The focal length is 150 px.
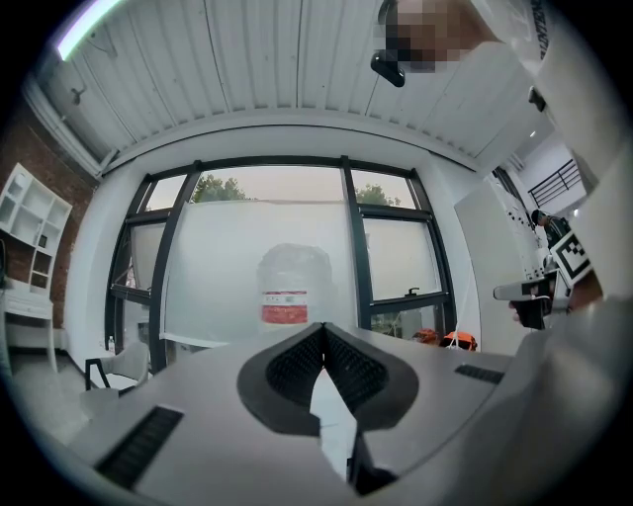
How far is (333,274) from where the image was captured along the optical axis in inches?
43.43

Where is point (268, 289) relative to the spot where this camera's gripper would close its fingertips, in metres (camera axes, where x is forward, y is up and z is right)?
(0.342, -0.066, -0.168)

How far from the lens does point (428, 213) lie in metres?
1.32

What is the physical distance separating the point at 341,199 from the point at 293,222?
51.2 cm

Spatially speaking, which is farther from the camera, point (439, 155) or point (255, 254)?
point (439, 155)

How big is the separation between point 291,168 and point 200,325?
1.64 m

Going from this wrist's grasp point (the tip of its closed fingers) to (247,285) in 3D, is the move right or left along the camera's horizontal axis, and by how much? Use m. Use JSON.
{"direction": "left", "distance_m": 0.534}

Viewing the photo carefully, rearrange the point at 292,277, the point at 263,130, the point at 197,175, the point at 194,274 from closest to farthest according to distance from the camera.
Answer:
the point at 292,277 < the point at 194,274 < the point at 263,130 < the point at 197,175

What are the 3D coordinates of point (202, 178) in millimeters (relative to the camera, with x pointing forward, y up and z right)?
(1299, 810, -1287)

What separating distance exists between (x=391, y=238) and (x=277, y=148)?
1.40 metres

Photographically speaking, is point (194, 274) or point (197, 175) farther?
point (197, 175)

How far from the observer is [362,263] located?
1.08 metres

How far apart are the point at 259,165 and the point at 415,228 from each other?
170.6 cm

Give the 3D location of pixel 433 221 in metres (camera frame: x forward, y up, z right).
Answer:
(1.281, 0.302, 1.161)

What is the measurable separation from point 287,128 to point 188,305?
175.6cm

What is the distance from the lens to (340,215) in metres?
1.26

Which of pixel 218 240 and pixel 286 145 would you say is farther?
pixel 286 145

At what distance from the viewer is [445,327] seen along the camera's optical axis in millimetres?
1037

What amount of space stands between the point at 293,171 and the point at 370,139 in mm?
849

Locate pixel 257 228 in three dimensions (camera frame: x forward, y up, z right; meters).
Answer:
(1.159, 0.187, -0.502)

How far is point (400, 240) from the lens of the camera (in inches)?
48.45

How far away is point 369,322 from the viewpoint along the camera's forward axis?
3.126 ft

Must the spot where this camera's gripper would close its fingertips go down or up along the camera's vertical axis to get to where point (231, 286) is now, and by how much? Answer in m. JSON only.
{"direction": "down", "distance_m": 0.205}

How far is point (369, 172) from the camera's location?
151.8 cm

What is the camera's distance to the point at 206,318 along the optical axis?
35.97 inches

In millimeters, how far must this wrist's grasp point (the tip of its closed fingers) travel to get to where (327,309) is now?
377

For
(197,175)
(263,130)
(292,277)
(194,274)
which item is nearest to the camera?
(292,277)
